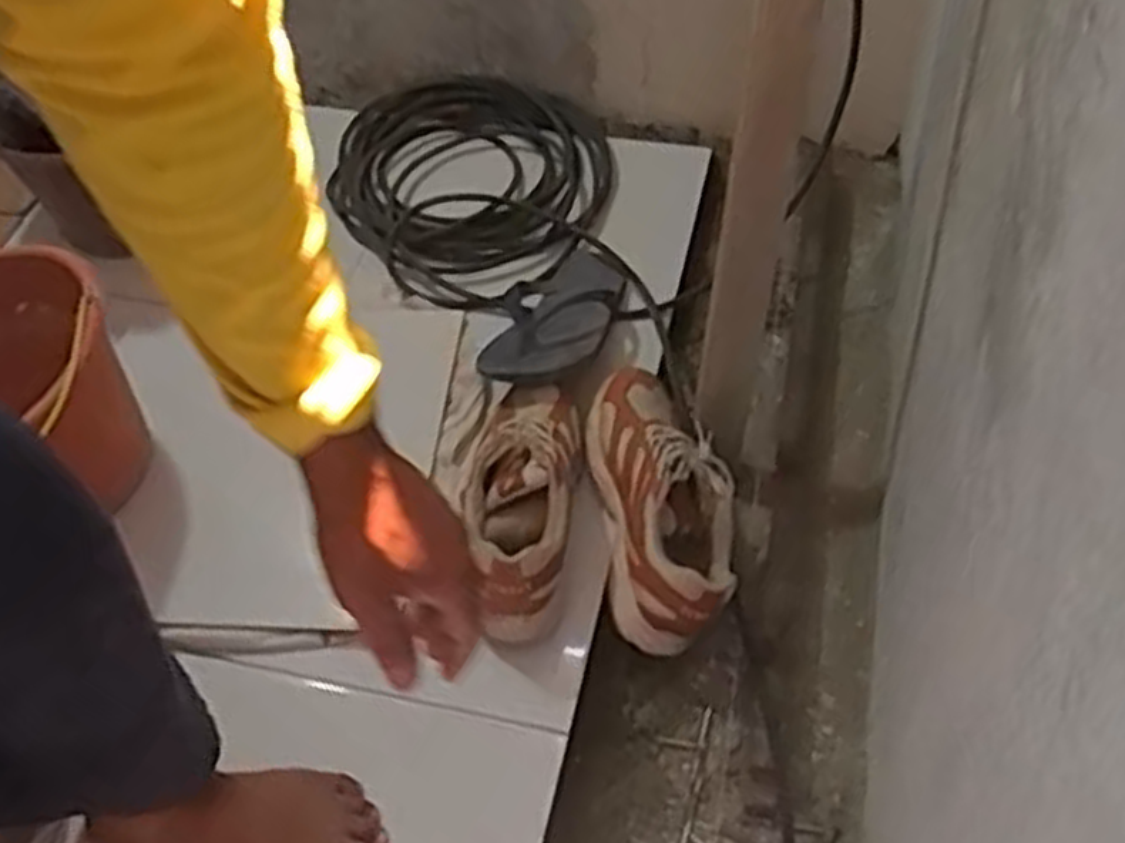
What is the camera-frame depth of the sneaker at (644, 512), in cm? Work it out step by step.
Edges: (635, 367), (681, 653)
True size across the view ≈ 27.9 cm
Size in the image = √((681 − 635)² + (653 − 367)²) = 290 px
Focal length ≈ 1060 px
Depth = focal length × true size ÷ size in the image = 1060 × 27.9 ÷ 290 = 102.0 cm
